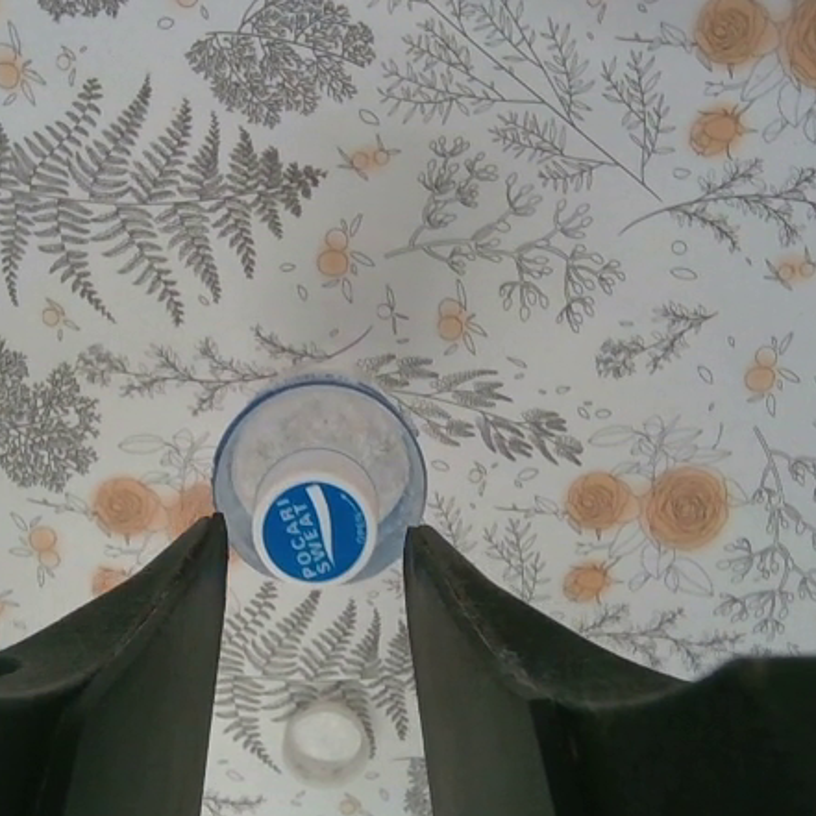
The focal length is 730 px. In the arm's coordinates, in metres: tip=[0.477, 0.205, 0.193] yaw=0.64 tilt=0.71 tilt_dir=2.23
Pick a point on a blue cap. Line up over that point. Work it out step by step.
Blue cap: at (319, 524)
Going straight down, the gripper lands at: (318, 511)
Error right in the image: about 0.000 m
Error up in the image: about -0.003 m
Image right, in the arm's axes = (cos(yaw), sin(yaw)) = (cos(0.64), sin(0.64)) = (0.802, 0.597)
Image up, in the arm's axes = (-sin(yaw), cos(yaw)) = (-0.597, 0.802)
Move = error right * image right + error up * image up = 0.000 * (0.802, 0.597) + (-0.003) * (-0.597, 0.802) = (0.002, -0.002) m
New position = tip + move = (0.477, 0.205) + (0.002, -0.002) = (0.479, 0.203) m
Distance to move = sqrt(0.002^2 + (-0.002)^2) = 0.003 m
Lined up already (within 0.02 m)? 0.003 < 0.02, so yes
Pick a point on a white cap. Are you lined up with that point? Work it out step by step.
White cap: at (326, 739)
Going straight down, the gripper lands at: (318, 511)
Error right in the image: about -0.001 m
Error up in the image: about -0.156 m
Image right, in the arm's axes = (cos(yaw), sin(yaw)) = (cos(0.64), sin(0.64)) = (0.802, 0.597)
Image up, in the arm's axes = (-sin(yaw), cos(yaw)) = (-0.597, 0.802)
Move = error right * image right + error up * image up = -0.001 * (0.802, 0.597) + (-0.156) * (-0.597, 0.802) = (0.092, -0.126) m
New position = tip + move = (0.477, 0.205) + (0.092, -0.126) = (0.569, 0.079) m
Distance to move = sqrt(0.092^2 + (-0.126)^2) = 0.156 m
Lined up (within 0.02 m)? 0.156 >= 0.02, so no
